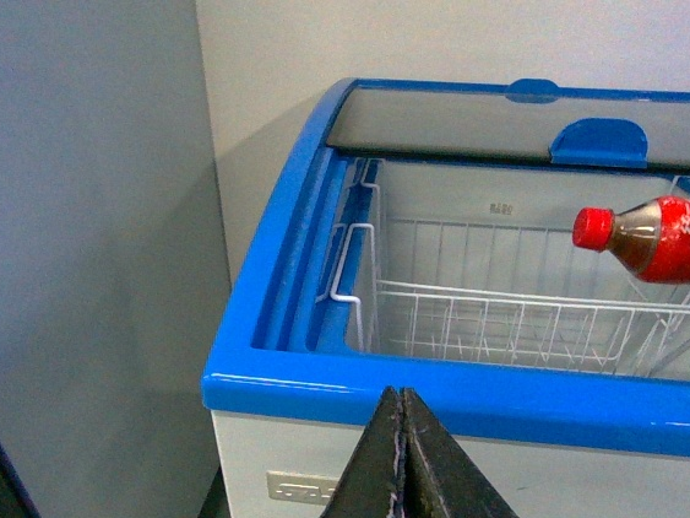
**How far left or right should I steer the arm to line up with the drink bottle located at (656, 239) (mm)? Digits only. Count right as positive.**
195

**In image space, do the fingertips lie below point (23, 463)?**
no

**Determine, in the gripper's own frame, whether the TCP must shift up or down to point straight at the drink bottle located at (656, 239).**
down

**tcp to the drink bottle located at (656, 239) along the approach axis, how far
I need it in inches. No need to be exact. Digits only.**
9

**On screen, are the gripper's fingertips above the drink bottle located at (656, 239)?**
no

